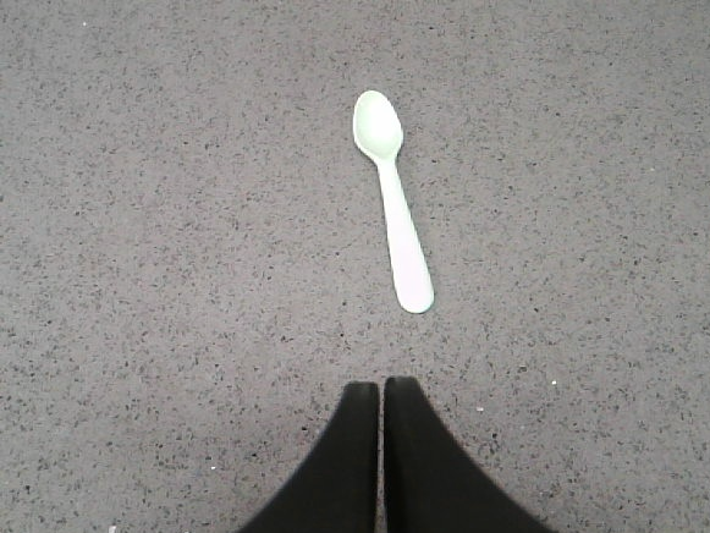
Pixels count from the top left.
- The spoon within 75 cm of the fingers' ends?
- yes
